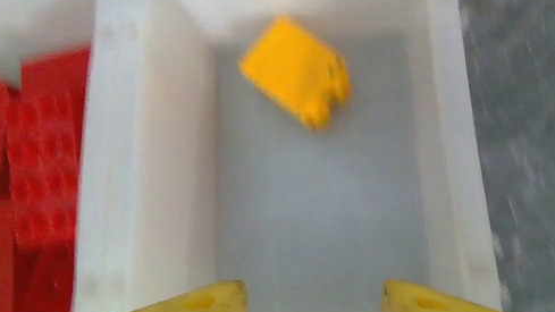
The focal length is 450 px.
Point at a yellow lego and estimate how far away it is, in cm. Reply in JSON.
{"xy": [289, 64], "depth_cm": 19.7}
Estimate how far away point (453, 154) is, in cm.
13.6
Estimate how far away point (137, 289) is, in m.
0.140
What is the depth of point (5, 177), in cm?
20.8
